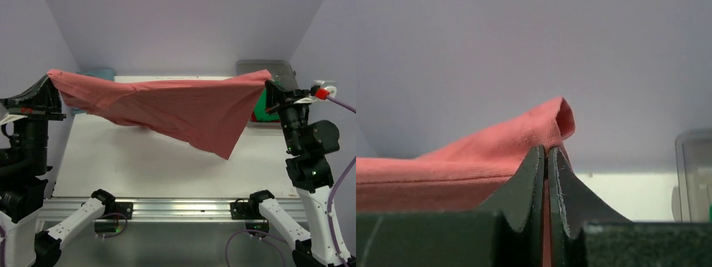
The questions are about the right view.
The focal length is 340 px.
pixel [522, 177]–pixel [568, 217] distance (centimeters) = 3.4
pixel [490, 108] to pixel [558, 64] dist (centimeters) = 21.9
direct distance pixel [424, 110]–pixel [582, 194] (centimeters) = 86.3
